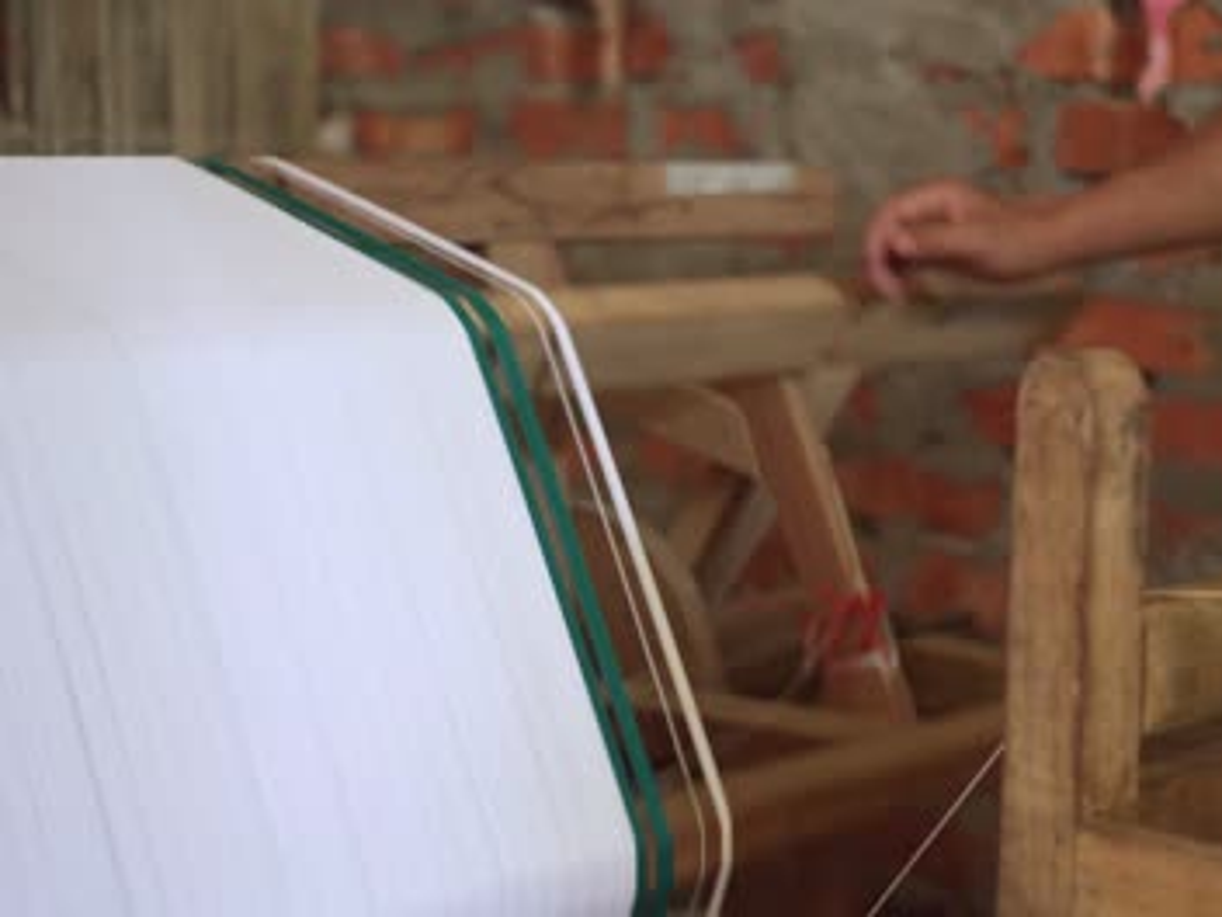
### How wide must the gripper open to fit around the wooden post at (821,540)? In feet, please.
0.2 feet.

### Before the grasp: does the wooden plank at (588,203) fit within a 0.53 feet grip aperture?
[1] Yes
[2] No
[1]

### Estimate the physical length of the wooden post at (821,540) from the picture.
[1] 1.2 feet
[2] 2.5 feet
[1]

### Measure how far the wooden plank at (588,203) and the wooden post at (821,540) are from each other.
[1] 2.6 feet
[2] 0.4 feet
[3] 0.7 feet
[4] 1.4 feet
[4]

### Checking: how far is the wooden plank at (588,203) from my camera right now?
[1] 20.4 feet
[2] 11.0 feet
[2]

